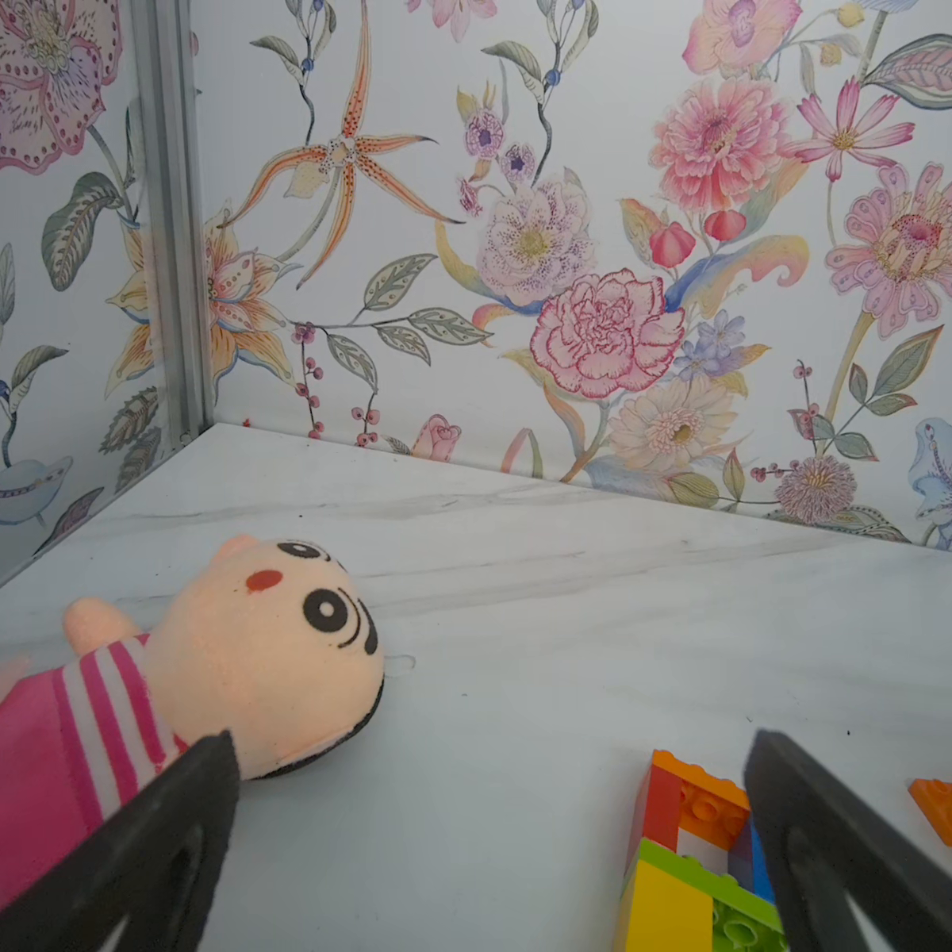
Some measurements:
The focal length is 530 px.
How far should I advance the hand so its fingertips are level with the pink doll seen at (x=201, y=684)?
0.094 meters.
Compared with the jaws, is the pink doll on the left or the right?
left
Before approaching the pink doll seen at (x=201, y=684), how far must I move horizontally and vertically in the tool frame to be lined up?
Left by 0.120 meters, down by 0.085 meters.
